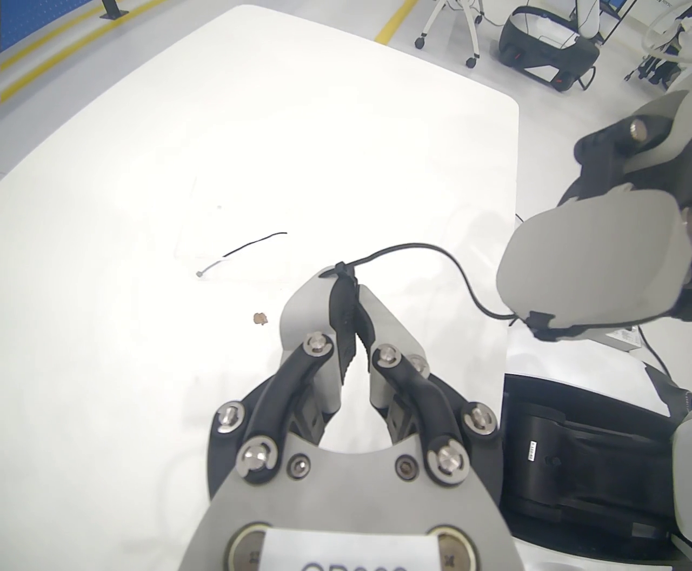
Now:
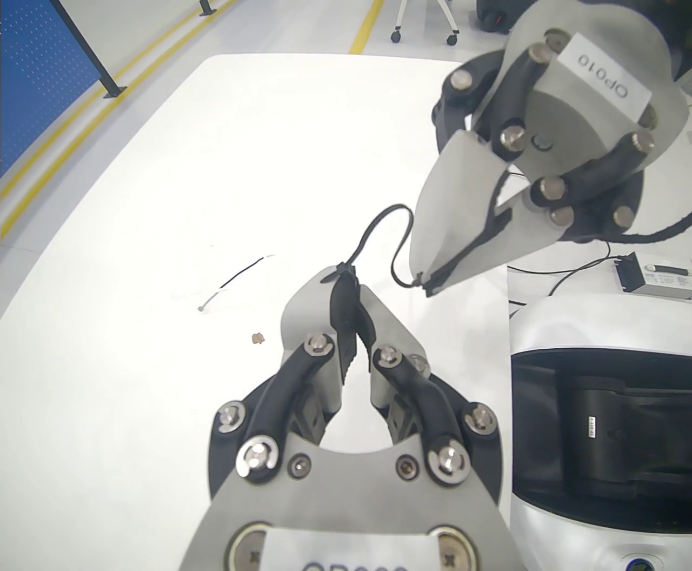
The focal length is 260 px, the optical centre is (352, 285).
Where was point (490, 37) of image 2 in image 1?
[506, 70]
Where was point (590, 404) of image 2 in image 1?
[533, 430]
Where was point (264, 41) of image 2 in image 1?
[288, 6]
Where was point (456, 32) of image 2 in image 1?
[476, 56]
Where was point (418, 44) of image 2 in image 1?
[440, 57]
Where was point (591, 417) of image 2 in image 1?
[533, 442]
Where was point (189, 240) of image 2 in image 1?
[194, 196]
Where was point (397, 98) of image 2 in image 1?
[431, 107]
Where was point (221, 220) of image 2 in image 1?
[234, 183]
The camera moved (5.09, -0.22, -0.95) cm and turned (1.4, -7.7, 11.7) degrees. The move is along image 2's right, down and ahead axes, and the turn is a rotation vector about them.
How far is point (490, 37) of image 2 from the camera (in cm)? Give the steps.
Match in image 1: (506, 70)
Lens distortion: too large to triangulate
Estimated depth ≈ 168.6 cm
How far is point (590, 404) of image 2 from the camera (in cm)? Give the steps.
Match in image 1: (533, 430)
Lens distortion: too large to triangulate
Estimated depth ≈ 50.9 cm
